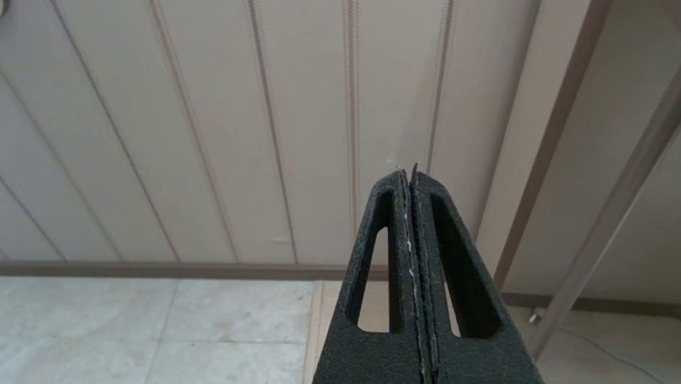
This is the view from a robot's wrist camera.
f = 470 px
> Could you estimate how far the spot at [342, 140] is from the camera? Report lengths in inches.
It's 28.1 inches away.
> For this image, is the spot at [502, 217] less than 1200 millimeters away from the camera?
yep
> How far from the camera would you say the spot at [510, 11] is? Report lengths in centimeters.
That's 55.6 centimeters.
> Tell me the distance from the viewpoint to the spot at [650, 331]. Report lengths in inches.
Maybe 33.5 inches.
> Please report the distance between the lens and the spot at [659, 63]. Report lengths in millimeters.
The camera is 547 millimeters from the spot at [659, 63].
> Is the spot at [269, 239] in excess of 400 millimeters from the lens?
yep
